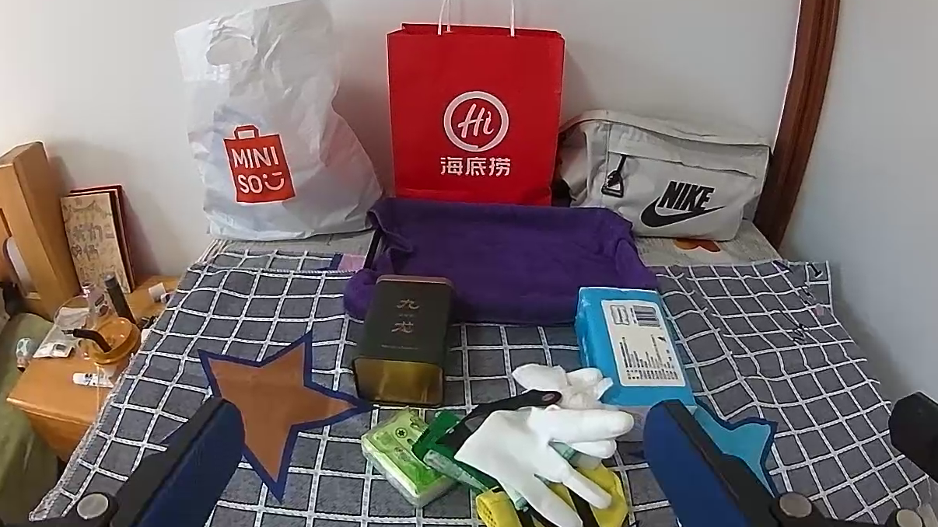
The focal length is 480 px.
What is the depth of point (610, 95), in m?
0.71
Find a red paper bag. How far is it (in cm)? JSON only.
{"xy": [472, 93], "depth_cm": 59.1}
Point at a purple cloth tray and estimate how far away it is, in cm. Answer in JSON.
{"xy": [515, 262], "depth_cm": 61.5}
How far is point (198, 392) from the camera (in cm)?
42.2
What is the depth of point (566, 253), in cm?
63.5
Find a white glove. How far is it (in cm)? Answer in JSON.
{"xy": [579, 388], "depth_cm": 36.0}
